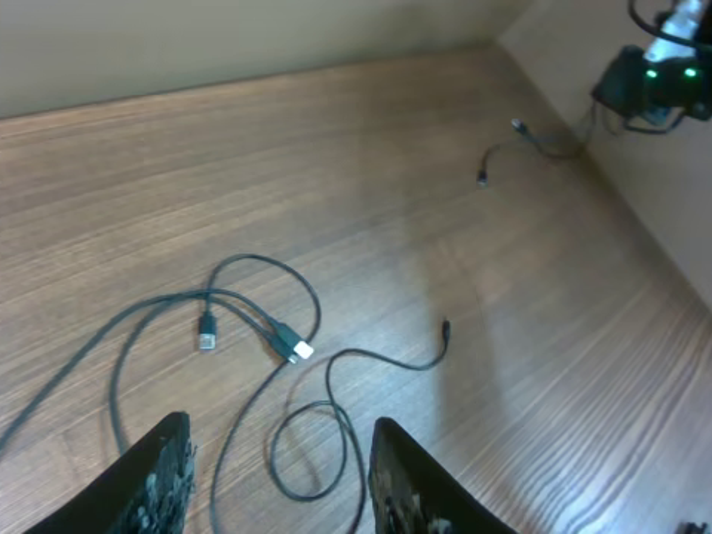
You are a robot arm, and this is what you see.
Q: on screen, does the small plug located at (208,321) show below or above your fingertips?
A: In the picture, the small plug located at (208,321) is above the fingertips.
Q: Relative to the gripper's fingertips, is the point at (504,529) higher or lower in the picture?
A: In the picture, the point at (504,529) appears lower than the gripper's fingertips.
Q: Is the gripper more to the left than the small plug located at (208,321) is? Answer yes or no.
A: no
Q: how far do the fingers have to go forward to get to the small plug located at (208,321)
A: For the fingertips to be even with the small plug located at (208,321), the arm must advance 298 millimeters.
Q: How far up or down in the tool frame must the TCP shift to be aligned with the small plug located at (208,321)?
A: In the gripper's own frame, the vertical correction needed to align with the small plug located at (208,321) is 161 millimeters down.
